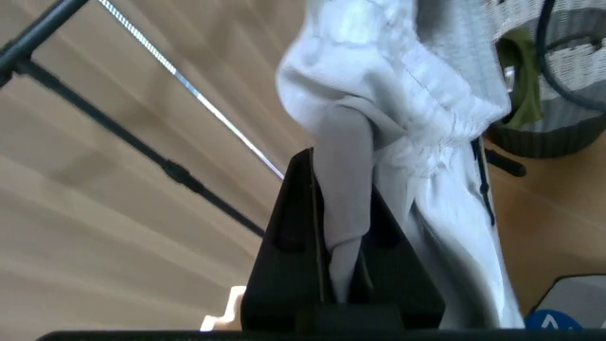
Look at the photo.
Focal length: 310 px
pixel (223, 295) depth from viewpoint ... 47.6 inches
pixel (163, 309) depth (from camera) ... 42.3 inches
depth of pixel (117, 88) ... 26.5 inches
